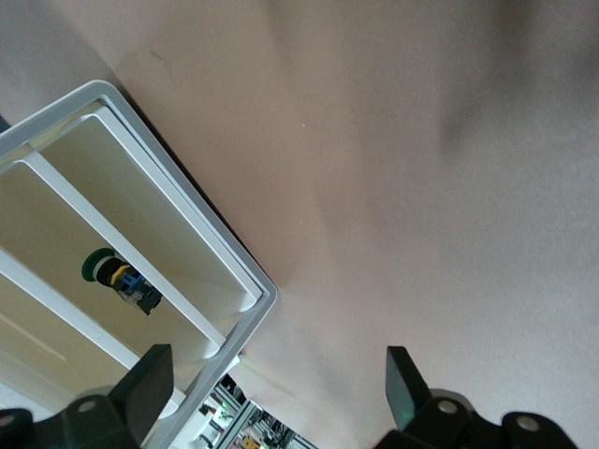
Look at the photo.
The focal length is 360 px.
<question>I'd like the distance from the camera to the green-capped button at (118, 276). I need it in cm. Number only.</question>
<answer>34.5</answer>
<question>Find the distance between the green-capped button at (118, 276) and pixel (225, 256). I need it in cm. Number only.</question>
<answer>10.4</answer>
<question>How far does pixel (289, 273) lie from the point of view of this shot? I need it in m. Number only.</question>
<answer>0.383</answer>
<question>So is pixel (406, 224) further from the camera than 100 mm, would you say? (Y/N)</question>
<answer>Y</answer>
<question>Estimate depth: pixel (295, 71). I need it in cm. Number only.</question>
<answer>19.7</answer>
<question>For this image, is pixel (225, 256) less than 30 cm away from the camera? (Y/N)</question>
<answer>N</answer>
